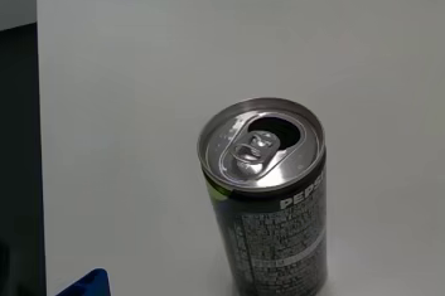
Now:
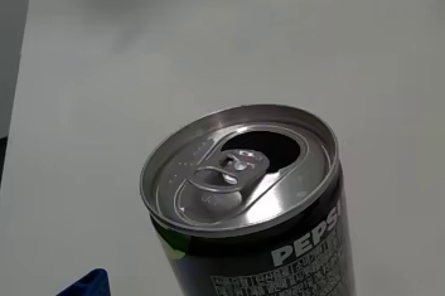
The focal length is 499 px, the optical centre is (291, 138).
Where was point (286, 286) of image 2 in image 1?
[286, 220]
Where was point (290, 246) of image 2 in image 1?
[291, 198]
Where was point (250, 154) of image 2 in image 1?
[267, 135]
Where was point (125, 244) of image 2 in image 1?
[152, 170]
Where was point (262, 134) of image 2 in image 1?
[275, 119]
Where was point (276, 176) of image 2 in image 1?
[284, 153]
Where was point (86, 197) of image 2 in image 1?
[116, 127]
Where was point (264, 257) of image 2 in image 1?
[275, 204]
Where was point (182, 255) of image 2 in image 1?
[224, 198]
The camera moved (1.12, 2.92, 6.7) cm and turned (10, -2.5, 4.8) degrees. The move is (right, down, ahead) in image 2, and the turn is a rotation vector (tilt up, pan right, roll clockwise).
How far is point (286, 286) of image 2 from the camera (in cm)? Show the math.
In image 1: (286, 220)
Lens distortion: small
Without the rotation = (286, 220) rotated by (-10, 2.5, -4.8) degrees = (319, 312)
Shift in x = 319 - 286 = 33 px
Pixels from centre = 319 - 291 = 28 px
Depth = (focal length * move right - pixels from centre * move ahead) / shift = (499 * 1.12 - 28 * 6.7) / 33 = (558.88 - 187.6) / 33 = 371.28 / 33 = 11.3 cm
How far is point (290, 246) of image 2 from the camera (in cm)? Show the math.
In image 1: (291, 198)
Lens distortion: small
Without the rotation = (291, 198) rotated by (-10, 2.5, -4.8) degrees = (322, 288)
Shift in y = 288 - 246 = 42 px
Pixels from centre = 288 - 138 = 150 px
Depth = (focal length * move down - pixels from centre * move ahead) / shift = (499 * 2.92 - 150 * 6.7) / 42 = (1457.08 - 1005) / 42 = 452.08 / 42 = 10.8 cm
